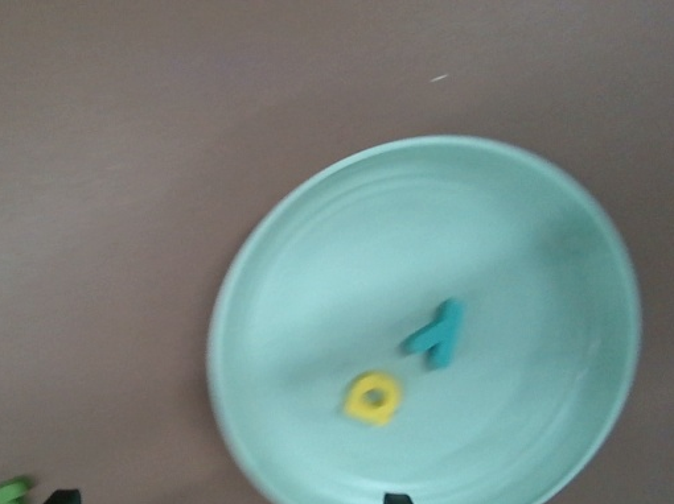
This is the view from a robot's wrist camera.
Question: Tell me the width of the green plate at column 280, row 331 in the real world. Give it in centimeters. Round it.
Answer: 20 cm.

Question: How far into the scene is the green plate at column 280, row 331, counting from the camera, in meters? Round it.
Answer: 0.25 m.

